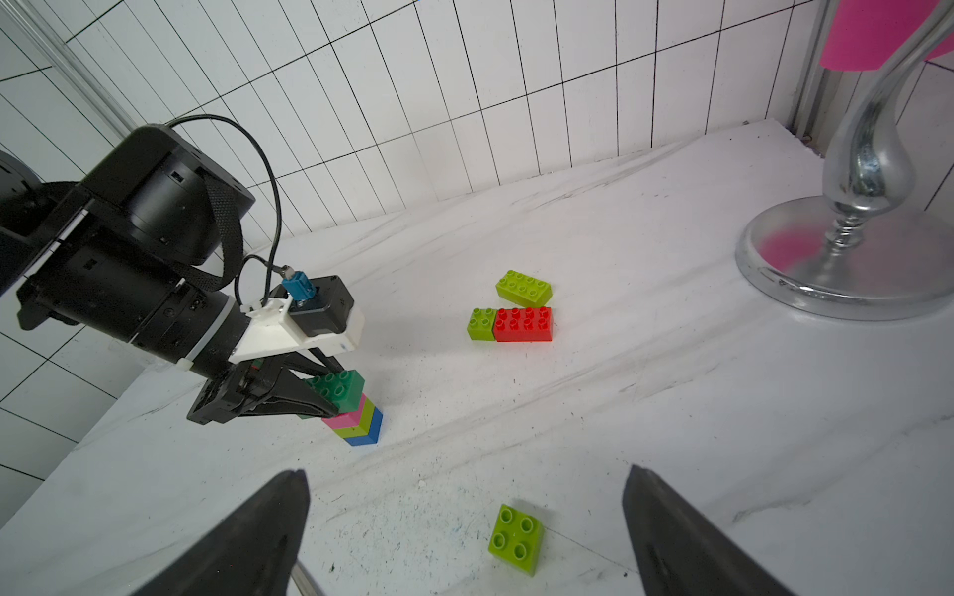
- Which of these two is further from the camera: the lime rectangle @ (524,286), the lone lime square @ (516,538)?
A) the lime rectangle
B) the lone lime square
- A
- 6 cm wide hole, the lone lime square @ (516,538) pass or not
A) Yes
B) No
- A
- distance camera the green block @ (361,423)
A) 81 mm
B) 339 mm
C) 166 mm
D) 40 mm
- B
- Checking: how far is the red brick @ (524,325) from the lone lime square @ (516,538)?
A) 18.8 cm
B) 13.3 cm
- A
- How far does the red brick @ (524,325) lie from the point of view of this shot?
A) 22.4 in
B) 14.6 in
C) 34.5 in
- B
